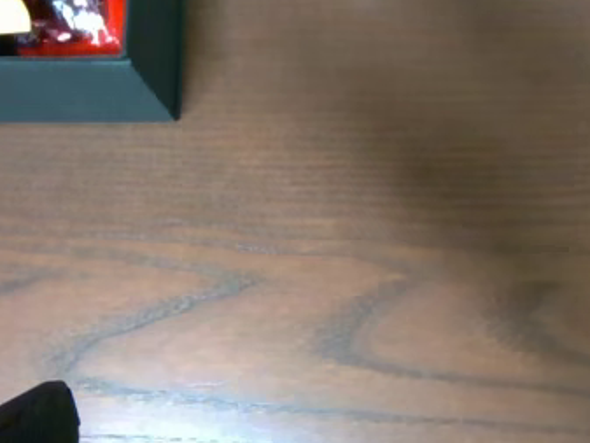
Is pixel (x=300, y=100) at less than 0.13 m from the camera? No.
Tell me how far it is between pixel (x=303, y=300) and pixel (x=491, y=368). A rough figure will do. Close to 0.10 m.
Pixel (x=303, y=300) — depth? A rough figure will do. About 0.30 m.
What distance separates pixel (x=196, y=168) from the camera? A rough figure will do. 0.31 m, roughly.
